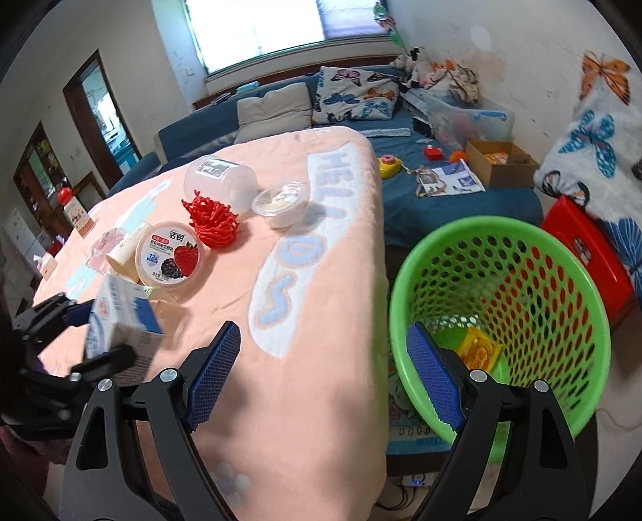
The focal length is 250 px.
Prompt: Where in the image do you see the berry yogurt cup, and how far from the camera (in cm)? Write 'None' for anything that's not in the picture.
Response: (171,257), 25 centimeters

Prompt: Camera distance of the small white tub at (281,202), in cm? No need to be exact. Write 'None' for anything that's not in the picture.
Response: About 29 centimeters.

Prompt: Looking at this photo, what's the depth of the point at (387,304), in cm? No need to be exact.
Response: About 23 centimeters.

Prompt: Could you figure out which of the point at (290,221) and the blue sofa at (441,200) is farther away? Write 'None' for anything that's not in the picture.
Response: The blue sofa at (441,200).

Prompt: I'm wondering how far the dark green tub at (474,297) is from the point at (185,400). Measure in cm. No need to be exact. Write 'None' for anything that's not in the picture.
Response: None

